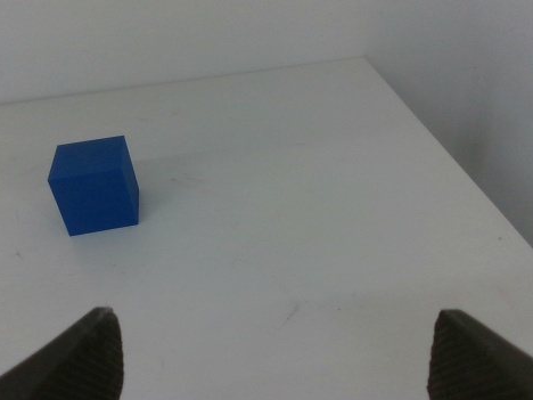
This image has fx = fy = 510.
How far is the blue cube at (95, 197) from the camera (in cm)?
39.0
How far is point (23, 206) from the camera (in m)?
0.43
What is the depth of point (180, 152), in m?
0.48
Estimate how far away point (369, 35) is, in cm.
61.5
